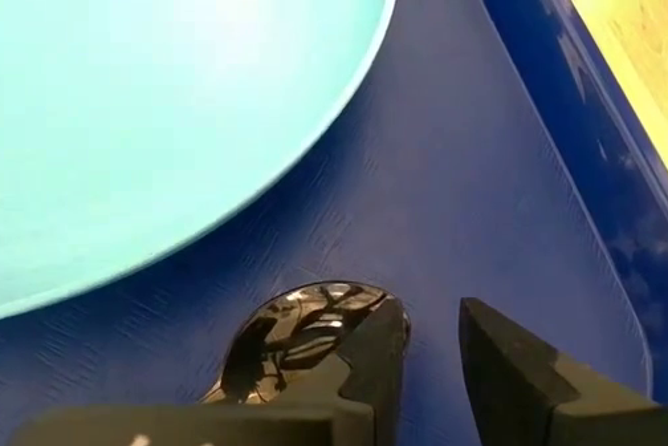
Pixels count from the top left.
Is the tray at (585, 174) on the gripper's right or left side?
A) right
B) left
A
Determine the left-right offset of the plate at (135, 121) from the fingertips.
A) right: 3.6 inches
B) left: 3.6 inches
B
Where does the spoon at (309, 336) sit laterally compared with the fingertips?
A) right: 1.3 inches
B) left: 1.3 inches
B
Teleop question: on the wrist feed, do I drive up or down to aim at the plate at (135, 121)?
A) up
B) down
A
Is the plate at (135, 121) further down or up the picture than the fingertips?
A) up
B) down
A
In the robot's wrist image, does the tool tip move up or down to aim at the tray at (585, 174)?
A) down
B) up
B
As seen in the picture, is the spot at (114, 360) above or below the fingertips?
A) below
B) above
A
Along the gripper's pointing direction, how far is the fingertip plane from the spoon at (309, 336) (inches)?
0.3 inches
